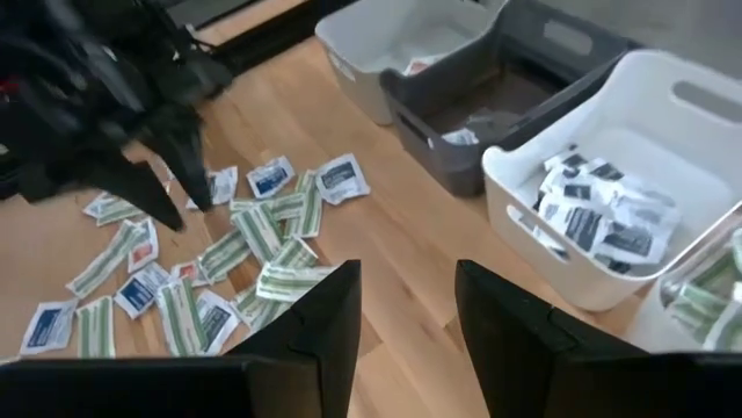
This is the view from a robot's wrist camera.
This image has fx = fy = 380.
Working left-to-right across the frame, which of the green-and-white strip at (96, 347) and the thin white packet at (341, 180) gets handled last, the thin white packet at (341, 180) or the green-and-white strip?
the thin white packet
Which side should I shove the green-and-white strip from, left or right, so it slides out of the frame across the closer side edge?
right
Cropping in from just one edge, from which edge, top or bottom, would the green-and-white strip survive longer than the thin white packet at (341, 180)?
top
Would nudging the thin white packet at (341, 180) a little to the right in the camera's view make the gap between the thin white packet at (341, 180) and the gripper larger or smaller?
smaller
If air were blown at the white bin at (657, 123) from the outside inward toward the photo's middle, which way would the white bin at (657, 123) be pushed, right or left?
left
With the gripper at the image centre, which of its sides is more likely to bump the white bin at (657, 123), right or left?
right
